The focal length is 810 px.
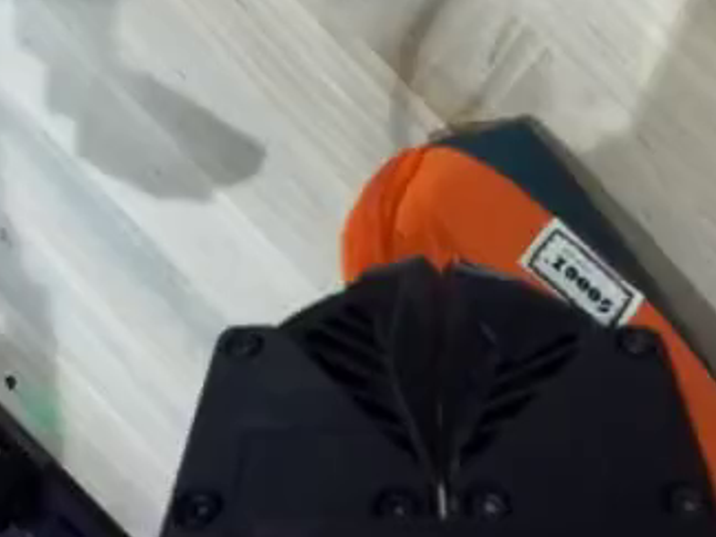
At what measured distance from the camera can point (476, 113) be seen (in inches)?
10.99

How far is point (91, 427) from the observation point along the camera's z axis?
0.422 meters

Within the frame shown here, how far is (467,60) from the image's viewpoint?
0.897 feet

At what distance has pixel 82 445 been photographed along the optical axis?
0.430m

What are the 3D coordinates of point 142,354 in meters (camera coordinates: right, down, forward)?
(-0.099, 0.039, 0.389)

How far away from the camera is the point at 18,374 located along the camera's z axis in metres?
0.427

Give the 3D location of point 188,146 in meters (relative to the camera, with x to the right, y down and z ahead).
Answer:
(-0.068, -0.050, 0.333)

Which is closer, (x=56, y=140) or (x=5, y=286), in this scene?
(x=56, y=140)

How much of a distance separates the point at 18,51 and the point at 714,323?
298 millimetres

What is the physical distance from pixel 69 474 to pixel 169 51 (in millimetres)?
239

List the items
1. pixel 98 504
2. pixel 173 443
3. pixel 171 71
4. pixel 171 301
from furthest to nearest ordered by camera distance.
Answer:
1. pixel 98 504
2. pixel 173 443
3. pixel 171 301
4. pixel 171 71

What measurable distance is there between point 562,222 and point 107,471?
0.944 feet

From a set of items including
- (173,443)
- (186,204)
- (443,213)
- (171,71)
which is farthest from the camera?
(173,443)

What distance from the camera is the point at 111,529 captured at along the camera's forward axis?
440 mm

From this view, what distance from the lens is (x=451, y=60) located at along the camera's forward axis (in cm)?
27.5

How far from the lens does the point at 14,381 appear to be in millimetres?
431

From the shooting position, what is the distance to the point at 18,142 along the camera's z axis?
36.8 cm

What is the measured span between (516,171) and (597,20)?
2.17 inches

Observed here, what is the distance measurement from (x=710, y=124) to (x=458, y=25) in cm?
9.0

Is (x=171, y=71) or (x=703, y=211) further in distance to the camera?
(x=171, y=71)

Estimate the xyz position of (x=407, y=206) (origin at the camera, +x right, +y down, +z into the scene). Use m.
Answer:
(0.015, -0.019, 0.244)

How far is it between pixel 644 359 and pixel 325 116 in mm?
176

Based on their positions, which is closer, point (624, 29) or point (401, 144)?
point (624, 29)
